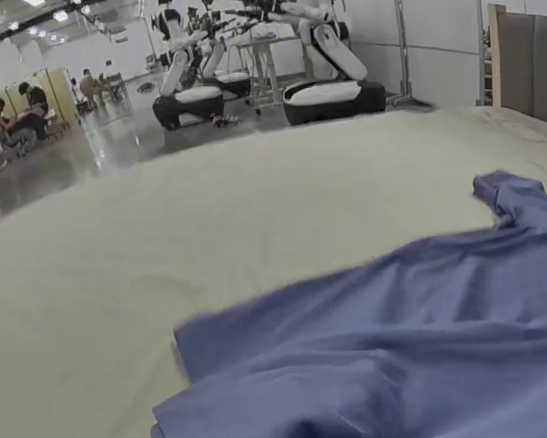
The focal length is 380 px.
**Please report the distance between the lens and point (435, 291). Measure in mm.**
337 millimetres.

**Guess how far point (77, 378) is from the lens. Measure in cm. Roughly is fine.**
31 centimetres.

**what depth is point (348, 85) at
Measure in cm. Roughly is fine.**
264 centimetres.

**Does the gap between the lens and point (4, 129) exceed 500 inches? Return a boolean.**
False

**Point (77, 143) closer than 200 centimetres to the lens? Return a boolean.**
False

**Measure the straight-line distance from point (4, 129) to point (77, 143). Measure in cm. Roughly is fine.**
178 centimetres.

